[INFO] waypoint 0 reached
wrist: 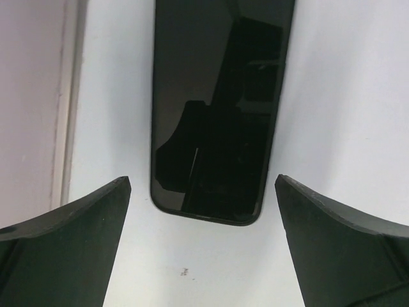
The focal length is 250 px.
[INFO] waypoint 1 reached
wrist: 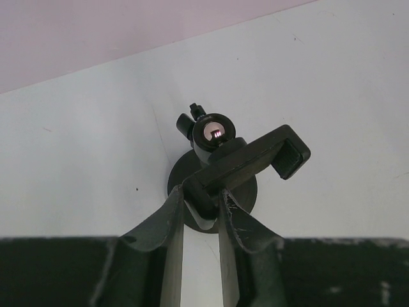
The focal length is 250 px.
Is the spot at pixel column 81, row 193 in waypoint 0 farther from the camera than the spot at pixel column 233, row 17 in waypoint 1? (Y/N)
N

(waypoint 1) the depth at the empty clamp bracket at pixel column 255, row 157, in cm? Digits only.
13.5

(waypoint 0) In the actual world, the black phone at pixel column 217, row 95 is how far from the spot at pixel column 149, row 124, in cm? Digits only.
4.9

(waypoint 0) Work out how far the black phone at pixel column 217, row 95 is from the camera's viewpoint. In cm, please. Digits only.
14.9

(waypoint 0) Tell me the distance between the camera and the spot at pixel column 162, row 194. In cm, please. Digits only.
17.4

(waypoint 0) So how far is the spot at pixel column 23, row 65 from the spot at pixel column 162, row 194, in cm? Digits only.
13.1

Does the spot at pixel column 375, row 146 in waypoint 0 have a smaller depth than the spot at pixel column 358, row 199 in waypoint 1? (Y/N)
Y

